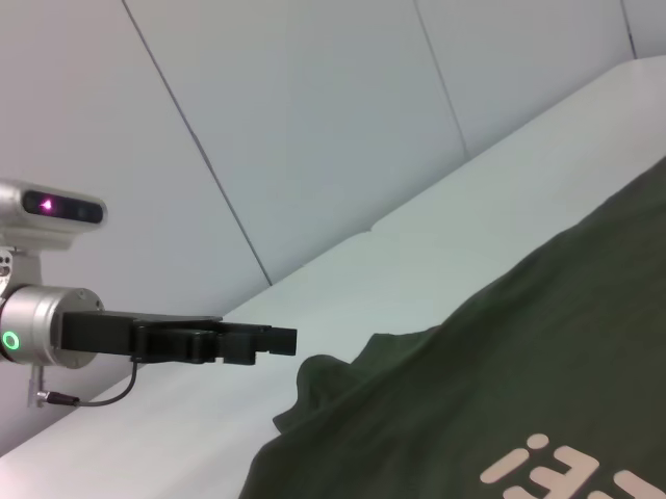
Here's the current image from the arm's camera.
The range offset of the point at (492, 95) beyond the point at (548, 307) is 49.1 cm.
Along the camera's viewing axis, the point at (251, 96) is 84.7 cm out.
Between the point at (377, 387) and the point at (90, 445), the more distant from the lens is the point at (90, 445).
